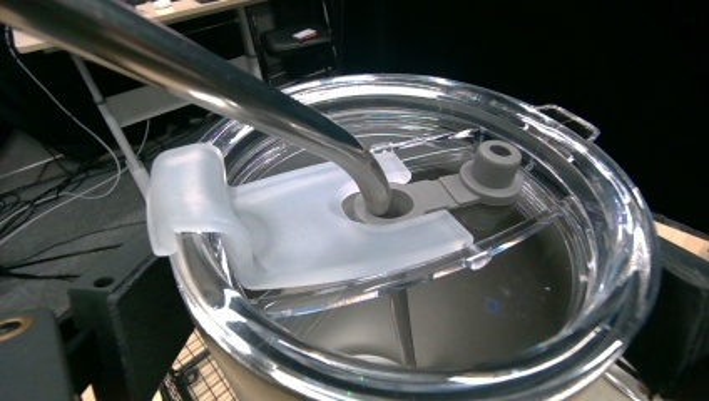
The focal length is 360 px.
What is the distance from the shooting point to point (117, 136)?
5.800 feet

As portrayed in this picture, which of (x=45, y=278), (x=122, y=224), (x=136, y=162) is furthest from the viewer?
(x=136, y=162)

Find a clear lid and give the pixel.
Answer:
[435, 251]

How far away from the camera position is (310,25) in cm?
208.7

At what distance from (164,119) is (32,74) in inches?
25.35

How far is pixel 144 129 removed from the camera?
6.703 ft

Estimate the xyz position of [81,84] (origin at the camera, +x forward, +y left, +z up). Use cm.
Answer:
(175.1, 133.2, 56.8)

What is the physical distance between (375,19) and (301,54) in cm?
86.1

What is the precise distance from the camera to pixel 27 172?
6.203 ft

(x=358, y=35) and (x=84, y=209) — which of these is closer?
(x=358, y=35)

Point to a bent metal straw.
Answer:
(251, 89)

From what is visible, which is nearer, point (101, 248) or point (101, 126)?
point (101, 248)

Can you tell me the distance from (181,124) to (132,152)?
20.08 inches

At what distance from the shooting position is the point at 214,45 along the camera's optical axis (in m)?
1.92

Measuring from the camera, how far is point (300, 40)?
6.711 feet

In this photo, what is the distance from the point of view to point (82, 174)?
195.3 cm

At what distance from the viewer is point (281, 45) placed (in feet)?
6.69

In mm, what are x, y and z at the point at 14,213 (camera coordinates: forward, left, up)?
(1734, 1639, -59)

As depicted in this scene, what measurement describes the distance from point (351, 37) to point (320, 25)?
0.68 m
